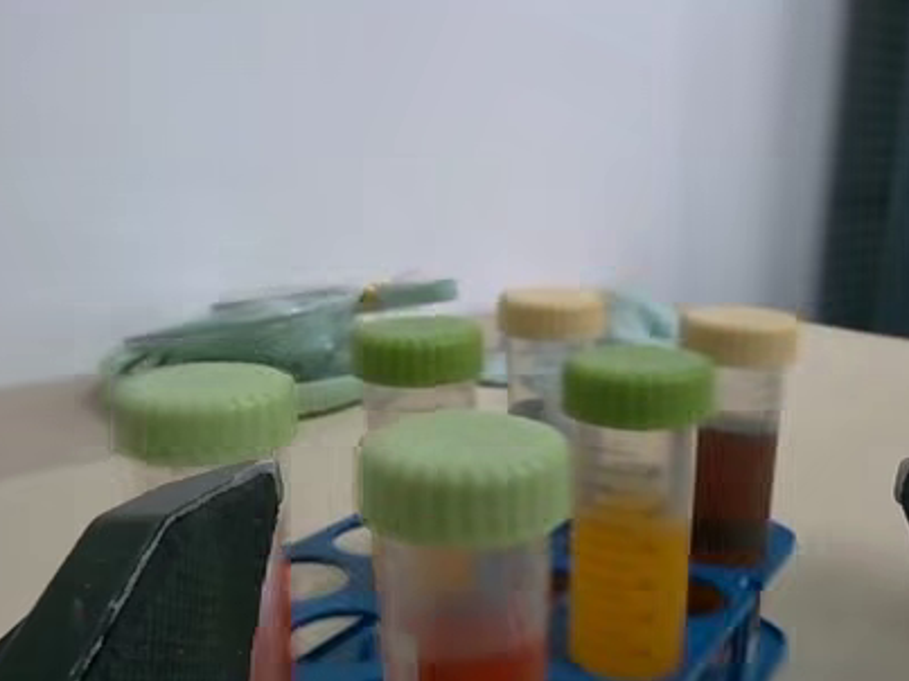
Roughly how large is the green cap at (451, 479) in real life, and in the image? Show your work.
True size ≈ 3.3 cm
Edge pixels: (359, 479), (567, 479)
Size in the image = 567 − 359 = 208 px
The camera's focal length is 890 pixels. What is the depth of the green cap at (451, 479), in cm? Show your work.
Distance from the camera = focal length × true size / size in the image = 890 × 3.3 / 208 = 14.1 cm
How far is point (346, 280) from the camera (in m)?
0.779
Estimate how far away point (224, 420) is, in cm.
16.3
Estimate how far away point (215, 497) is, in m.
0.084
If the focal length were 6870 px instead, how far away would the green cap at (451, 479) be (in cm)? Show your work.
Distance from the camera = focal length × true size / size in the image = 6870 × 3.3 / 208 = 109.0 cm
